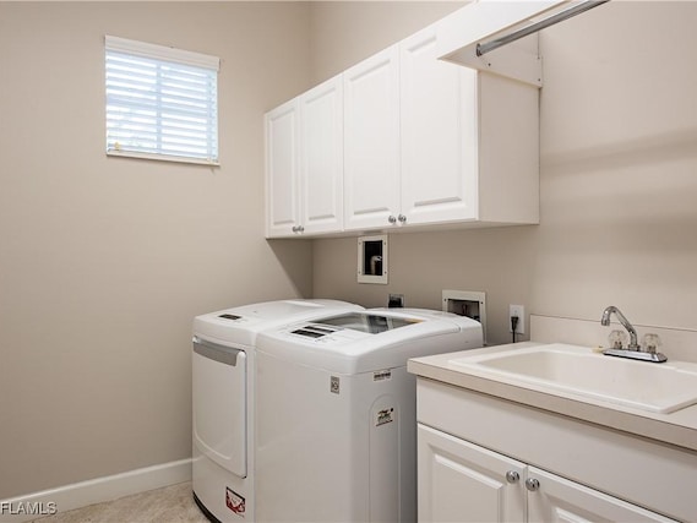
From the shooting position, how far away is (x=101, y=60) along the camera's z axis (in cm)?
263

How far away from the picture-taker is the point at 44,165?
2504 millimetres

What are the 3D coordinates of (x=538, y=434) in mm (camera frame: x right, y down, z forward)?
(451, 410, 1211)

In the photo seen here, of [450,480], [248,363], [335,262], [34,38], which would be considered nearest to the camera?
[450,480]

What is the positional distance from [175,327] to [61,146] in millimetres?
1064

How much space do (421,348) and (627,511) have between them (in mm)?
816

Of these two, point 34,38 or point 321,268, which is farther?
point 321,268

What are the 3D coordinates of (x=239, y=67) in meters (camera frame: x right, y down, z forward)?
(-0.63, -1.13, 3.02)

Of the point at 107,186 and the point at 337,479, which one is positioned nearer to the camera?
the point at 337,479

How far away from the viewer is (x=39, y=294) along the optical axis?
98.5 inches

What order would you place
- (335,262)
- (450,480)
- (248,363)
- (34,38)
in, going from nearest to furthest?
(450,480), (248,363), (34,38), (335,262)

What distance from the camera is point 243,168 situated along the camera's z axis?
302 centimetres

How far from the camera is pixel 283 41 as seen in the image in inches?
125

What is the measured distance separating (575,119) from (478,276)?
2.35ft

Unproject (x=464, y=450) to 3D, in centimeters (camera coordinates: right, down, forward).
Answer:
(32, 52, 140)

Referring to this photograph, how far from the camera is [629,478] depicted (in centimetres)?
103

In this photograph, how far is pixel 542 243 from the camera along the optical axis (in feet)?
6.24

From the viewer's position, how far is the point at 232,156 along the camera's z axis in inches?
118

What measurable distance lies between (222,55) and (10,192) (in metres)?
1.32

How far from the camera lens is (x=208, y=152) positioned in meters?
2.94

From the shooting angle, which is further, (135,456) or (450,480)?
(135,456)

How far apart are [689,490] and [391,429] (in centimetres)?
89

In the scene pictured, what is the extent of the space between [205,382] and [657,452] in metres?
1.92
